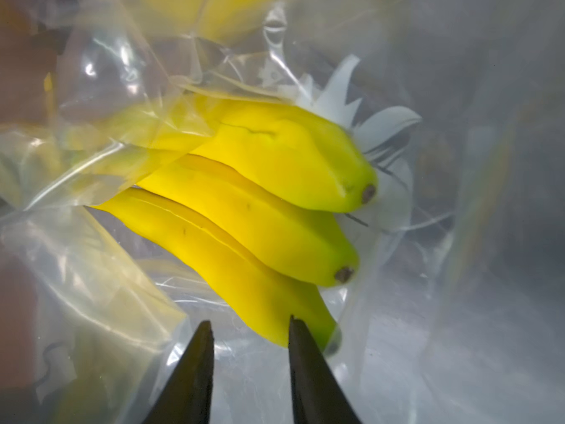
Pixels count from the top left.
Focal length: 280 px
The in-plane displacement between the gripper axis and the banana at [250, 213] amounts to 0.2 centimeters left and 1.8 centimeters up.
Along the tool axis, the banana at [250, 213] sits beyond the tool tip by 4.3 centimeters.
